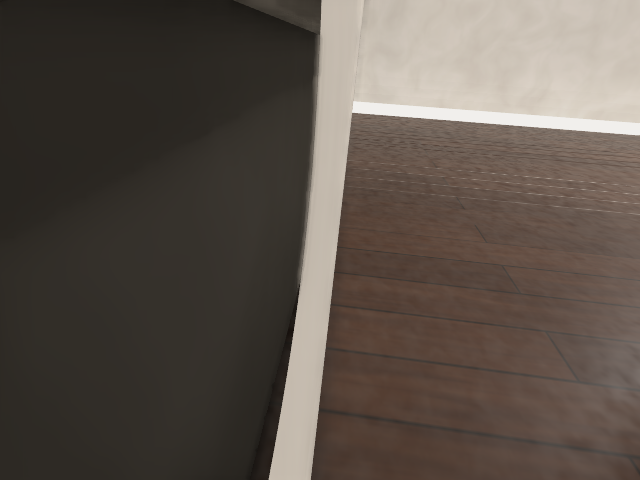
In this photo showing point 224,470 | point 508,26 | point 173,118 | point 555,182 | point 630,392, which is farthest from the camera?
point 508,26

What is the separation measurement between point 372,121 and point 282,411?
3160mm

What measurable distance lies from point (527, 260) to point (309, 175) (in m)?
0.849

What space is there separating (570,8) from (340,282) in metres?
4.534

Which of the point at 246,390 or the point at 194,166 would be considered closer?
the point at 194,166

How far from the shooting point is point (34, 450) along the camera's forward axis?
0.103 meters

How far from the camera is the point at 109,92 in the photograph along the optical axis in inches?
4.64

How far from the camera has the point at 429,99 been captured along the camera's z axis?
3.827 metres

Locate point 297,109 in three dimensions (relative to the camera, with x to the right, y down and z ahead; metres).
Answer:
(-0.042, -0.244, 0.523)

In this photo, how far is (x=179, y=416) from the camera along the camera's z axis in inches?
8.15

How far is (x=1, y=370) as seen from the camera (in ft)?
0.294

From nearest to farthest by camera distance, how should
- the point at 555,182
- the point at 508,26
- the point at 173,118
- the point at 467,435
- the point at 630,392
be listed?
the point at 173,118
the point at 467,435
the point at 630,392
the point at 555,182
the point at 508,26

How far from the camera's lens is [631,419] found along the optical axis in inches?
22.57

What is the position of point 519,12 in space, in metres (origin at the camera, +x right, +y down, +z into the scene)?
(2.306, -2.629, 3.235)

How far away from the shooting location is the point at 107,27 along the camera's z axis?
114 mm

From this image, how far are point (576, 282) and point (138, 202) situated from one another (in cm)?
123.3

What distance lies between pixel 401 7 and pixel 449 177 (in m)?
2.923

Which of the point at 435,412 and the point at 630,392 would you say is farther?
the point at 630,392

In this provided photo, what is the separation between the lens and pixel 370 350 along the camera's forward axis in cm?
67.3

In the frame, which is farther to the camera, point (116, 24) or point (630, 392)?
point (630, 392)

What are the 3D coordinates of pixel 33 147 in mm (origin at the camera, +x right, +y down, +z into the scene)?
(-94, -30, 92)

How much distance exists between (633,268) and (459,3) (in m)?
3.661

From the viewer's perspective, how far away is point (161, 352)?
0.175 meters
